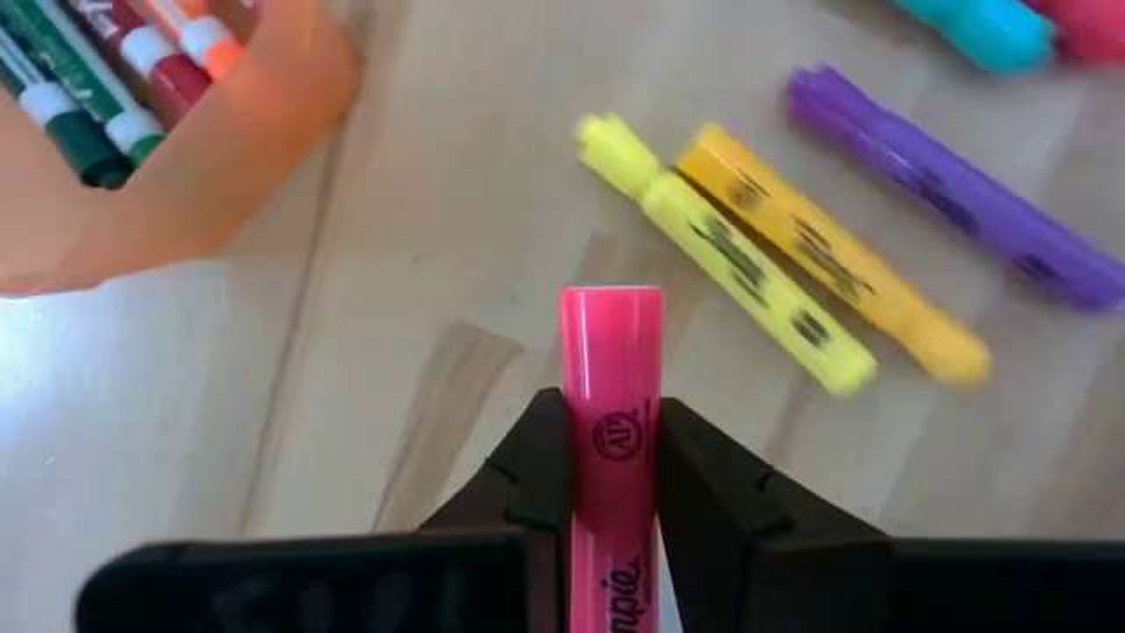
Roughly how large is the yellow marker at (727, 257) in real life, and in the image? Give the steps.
Actual size: about 12.5 cm
Edge pixels: (582, 122), (862, 384)
Size in the image = sqrt((862 - 582)^2 + (384 - 122)^2) = 383 px
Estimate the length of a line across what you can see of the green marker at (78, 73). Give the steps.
Actual size: about 1.6 cm
Edge pixels: (65, 85), (99, 56)
Size in the image = sqrt((99 - 65)^2 + (85 - 56)^2) = 45 px
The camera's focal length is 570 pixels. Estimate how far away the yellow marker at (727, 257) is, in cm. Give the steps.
Distance from the camera = focal length * actual size / size in the image = 570 * 12.5 / 383 = 18.6 cm
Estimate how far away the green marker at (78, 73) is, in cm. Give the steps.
Distance from the camera = focal length * actual size / size in the image = 570 * 1.6 / 45 = 20.3 cm
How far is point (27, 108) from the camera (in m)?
0.21
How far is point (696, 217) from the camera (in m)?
0.18
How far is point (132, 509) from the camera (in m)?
0.25
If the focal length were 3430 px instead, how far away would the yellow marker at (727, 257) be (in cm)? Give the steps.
Distance from the camera = focal length * actual size / size in the image = 3430 * 12.5 / 383 = 111.9 cm
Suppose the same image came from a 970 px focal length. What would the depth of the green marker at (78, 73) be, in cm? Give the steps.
Distance from the camera = focal length * actual size / size in the image = 970 * 1.6 / 45 = 34.5 cm
